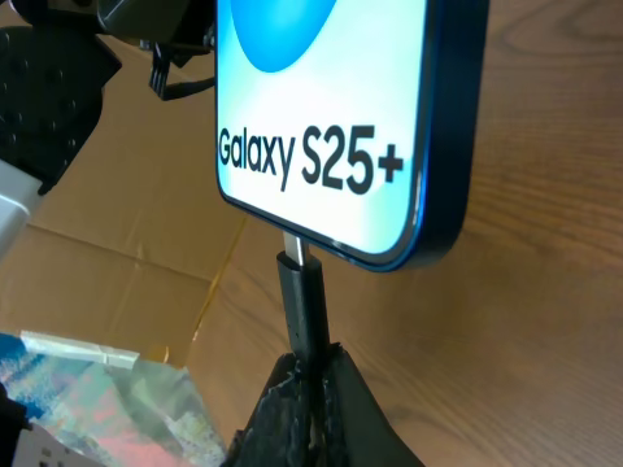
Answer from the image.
camera range to the phone @ [319, 130]:
7 centimeters.
the spot at [582, 125] observed depth:
40 centimeters.
farther object (the spot at [74, 291] | the charger @ [305, 299]):
The spot at [74, 291].
depth of the spot at [517, 375]:
37 centimeters.
the charger @ [305, 299] ↔ the phone @ [319, 130] distance:
4 centimeters.
